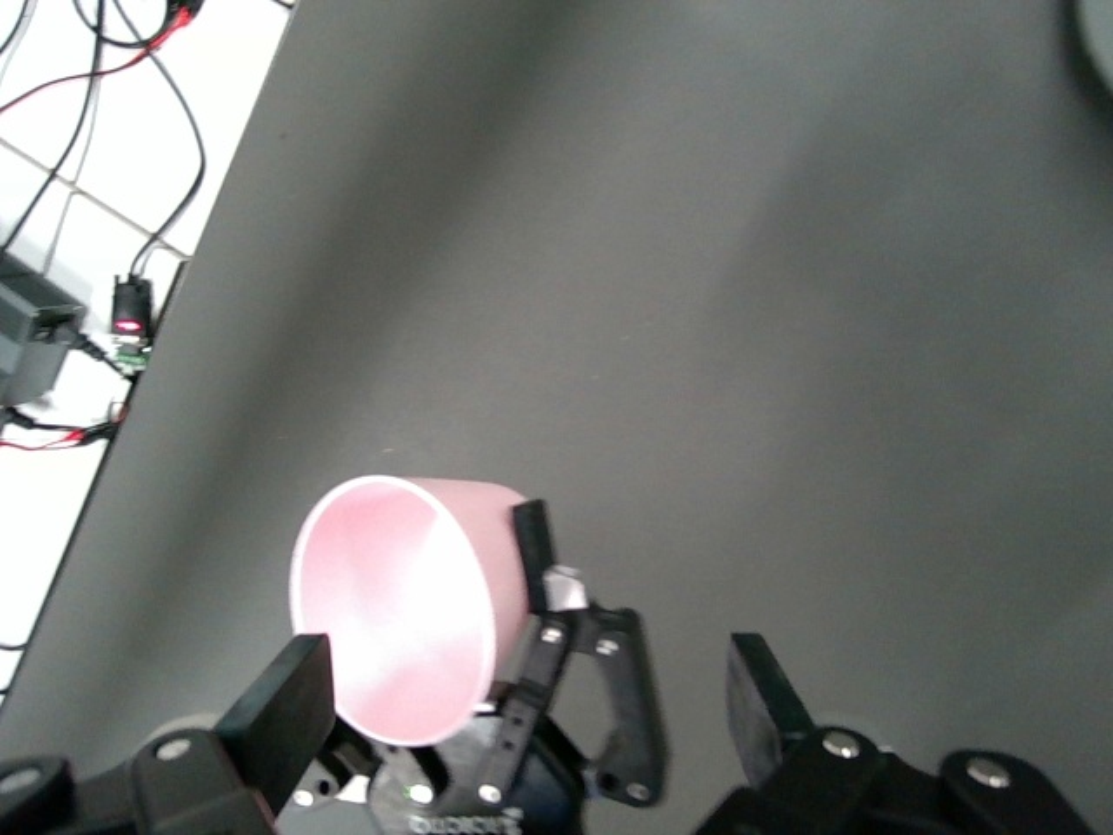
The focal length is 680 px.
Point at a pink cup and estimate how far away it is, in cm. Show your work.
Pixel: (407, 564)
Edge pixels: (293, 611), (526, 611)
Size in the image = 526 - 293 = 233 px
Real size: about 8.2 cm
Distance from the camera = focal length * real size / size in the image = 680 * 8.2 / 233 = 23.9 cm
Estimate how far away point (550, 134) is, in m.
0.540
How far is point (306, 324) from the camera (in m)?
0.611
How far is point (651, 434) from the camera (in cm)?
59.2
